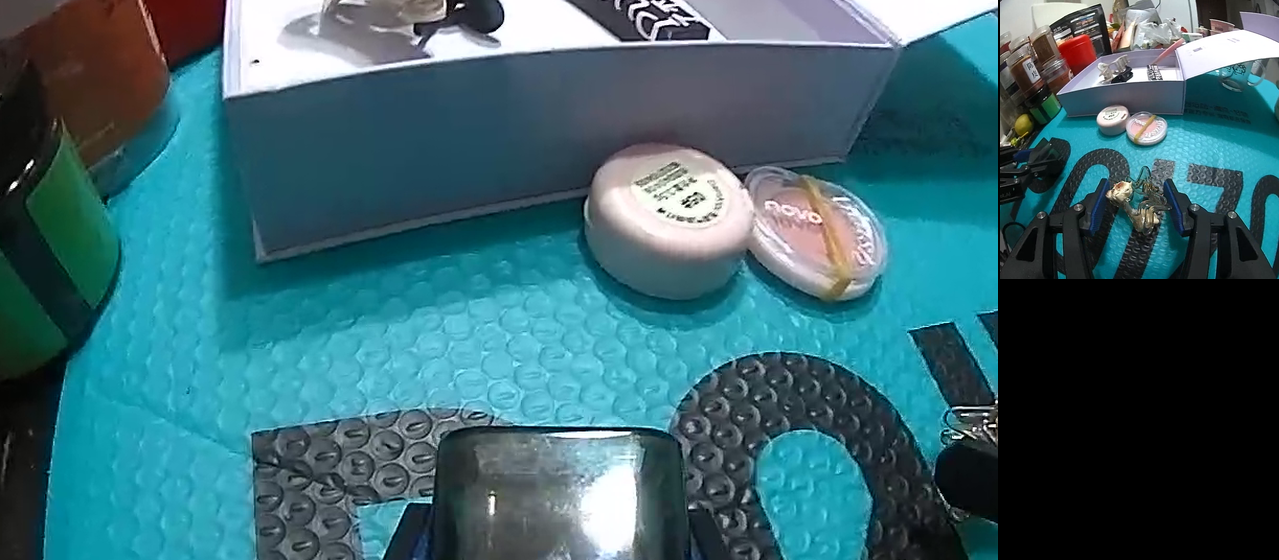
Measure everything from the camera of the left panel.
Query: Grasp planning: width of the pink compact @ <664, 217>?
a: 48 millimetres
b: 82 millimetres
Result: a
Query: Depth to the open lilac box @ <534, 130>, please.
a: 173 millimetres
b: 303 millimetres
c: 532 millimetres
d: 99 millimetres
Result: a
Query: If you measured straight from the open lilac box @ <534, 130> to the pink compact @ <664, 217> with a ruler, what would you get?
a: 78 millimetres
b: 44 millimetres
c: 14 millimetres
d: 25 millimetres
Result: b
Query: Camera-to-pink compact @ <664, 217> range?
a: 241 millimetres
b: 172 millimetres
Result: b
